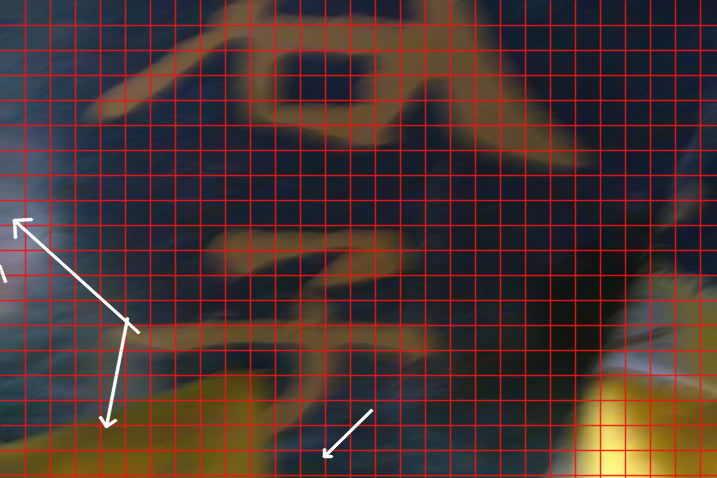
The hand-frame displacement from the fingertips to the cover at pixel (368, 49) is 0.5cm left, 4.7cm up and 0.0cm forward.
